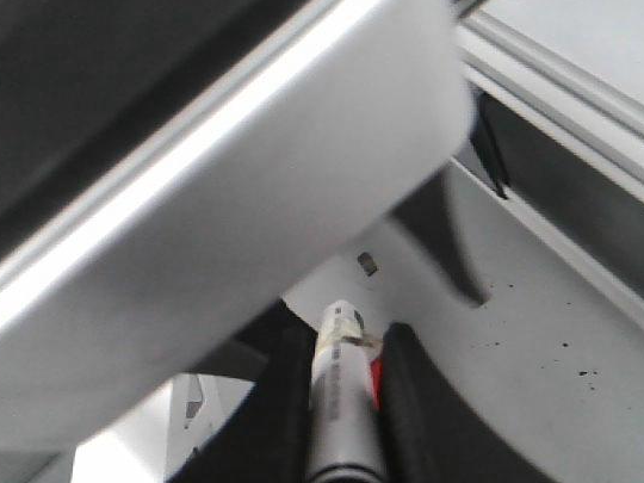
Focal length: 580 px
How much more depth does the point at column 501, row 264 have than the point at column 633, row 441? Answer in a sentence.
The point at column 501, row 264 is farther from the camera than the point at column 633, row 441 by 0.251 m.

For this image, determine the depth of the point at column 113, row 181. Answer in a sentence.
The camera is separated from the point at column 113, row 181 by 0.050 m.

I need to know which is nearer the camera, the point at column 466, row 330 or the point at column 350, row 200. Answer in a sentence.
Comparing how far the point at column 466, row 330 and the point at column 350, row 200 are from the camera, the nearer is the point at column 350, row 200.

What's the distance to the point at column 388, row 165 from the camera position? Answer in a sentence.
From the viewpoint of this photo, the point at column 388, row 165 is 0.064 m away.

